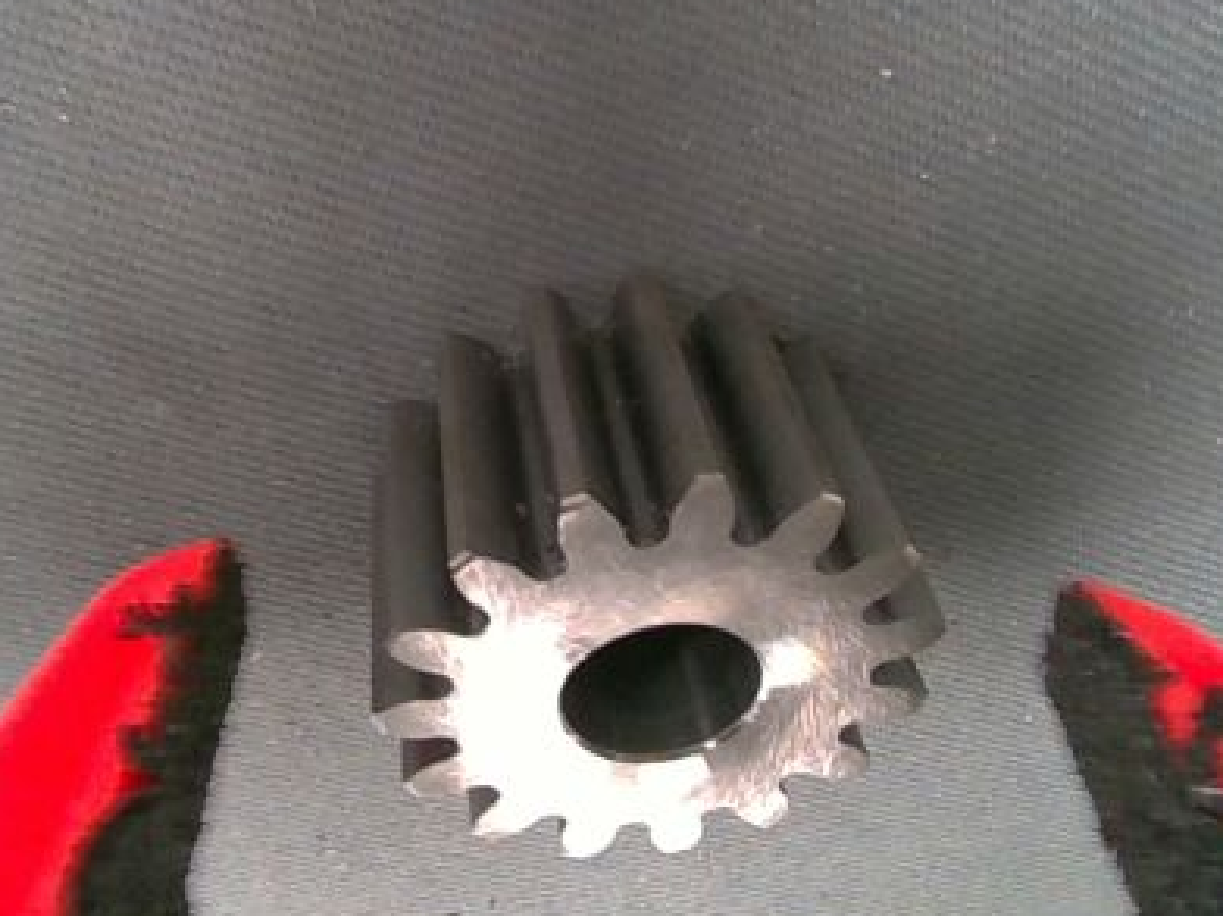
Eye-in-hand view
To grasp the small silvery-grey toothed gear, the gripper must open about 4.0 cm.
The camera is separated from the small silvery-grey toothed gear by 8.1 cm.
